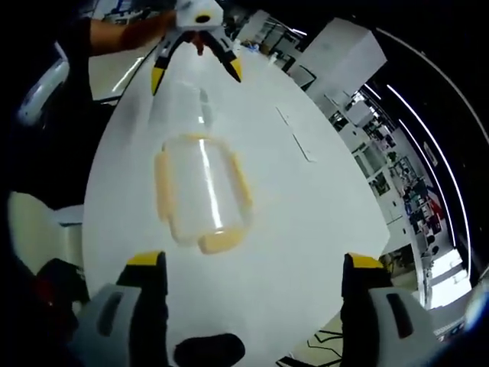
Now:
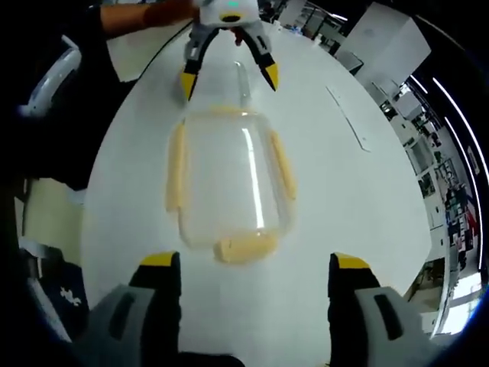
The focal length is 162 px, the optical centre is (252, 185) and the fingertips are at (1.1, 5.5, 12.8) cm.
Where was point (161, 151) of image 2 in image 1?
[148, 171]
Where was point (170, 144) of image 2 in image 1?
[154, 166]
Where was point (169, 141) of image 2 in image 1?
[153, 163]
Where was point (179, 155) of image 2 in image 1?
[165, 175]
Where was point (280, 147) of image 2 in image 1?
[238, 163]
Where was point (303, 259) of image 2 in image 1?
[267, 247]
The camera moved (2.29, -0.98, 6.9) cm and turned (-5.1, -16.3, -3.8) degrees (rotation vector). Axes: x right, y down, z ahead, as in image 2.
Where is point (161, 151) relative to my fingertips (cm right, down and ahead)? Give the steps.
Match in image 1: (148, 171)
Lens distortion: too large to triangulate
Estimated depth: about 19.4 cm
Right of the camera: about -12.6 cm
Down from the camera: about -4.7 cm
Offset = (right, down, depth) - fingertips = (-12.6, -4.7, 19.4) - (1.1, 5.5, 12.8) = (-13.7, -10.2, 6.6) cm
Would the fingertips close on that exact spot? no
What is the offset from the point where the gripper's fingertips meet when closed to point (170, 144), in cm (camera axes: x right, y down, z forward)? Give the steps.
Match in image 1: (154, 166)
Lens distortion: too large to triangulate
Estimated depth: about 20.2 cm
Right of the camera: about -11.7 cm
Down from the camera: about -5.8 cm
Offset = (right, down, depth) - fingertips = (-11.7, -5.8, 20.2) - (1.1, 5.5, 12.8) = (-12.8, -11.3, 7.4) cm
Would the fingertips close on that exact spot? no
